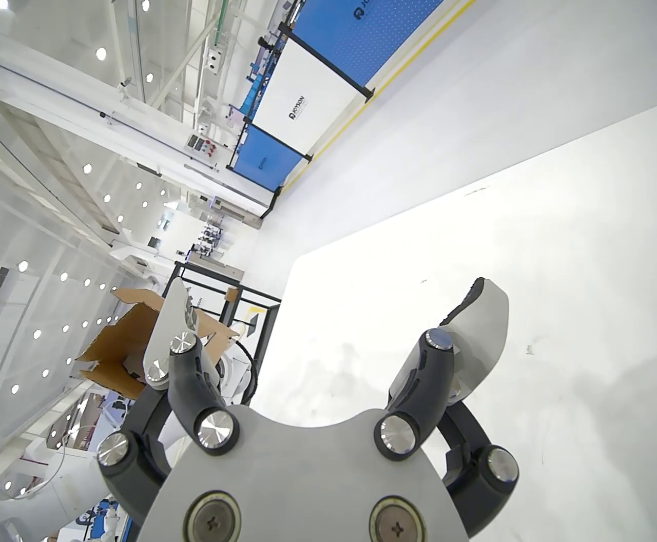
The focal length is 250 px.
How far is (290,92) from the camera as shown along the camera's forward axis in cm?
278.9

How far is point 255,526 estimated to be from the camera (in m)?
0.046

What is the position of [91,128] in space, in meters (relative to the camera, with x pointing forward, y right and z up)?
(2.760, -2.529, 1.602)

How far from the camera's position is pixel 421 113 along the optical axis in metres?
1.683

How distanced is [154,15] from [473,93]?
4.835 meters

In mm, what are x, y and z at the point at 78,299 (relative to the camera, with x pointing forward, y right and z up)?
(4944, -4680, -697)

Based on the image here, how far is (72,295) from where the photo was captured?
15.568ft

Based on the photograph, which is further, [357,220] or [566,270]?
[357,220]

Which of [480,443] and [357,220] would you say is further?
[357,220]

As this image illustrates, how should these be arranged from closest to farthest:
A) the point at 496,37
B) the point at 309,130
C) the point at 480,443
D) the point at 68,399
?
the point at 480,443
the point at 496,37
the point at 309,130
the point at 68,399

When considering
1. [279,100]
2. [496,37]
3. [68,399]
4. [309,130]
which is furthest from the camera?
[68,399]

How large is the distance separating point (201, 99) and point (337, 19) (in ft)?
11.375

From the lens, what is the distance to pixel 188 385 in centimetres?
7.3

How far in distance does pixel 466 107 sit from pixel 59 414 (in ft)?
23.853

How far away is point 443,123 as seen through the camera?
1.440 metres

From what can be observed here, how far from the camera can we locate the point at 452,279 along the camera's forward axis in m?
0.327

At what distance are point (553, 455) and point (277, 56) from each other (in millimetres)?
3400

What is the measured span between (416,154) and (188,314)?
1.826m

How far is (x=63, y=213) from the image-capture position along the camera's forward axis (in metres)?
3.794

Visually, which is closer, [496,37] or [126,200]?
[496,37]

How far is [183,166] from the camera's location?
3498 mm

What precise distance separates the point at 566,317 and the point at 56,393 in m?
7.573

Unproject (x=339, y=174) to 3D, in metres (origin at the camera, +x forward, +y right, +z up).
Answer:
(2.645, 0.315, 0.977)
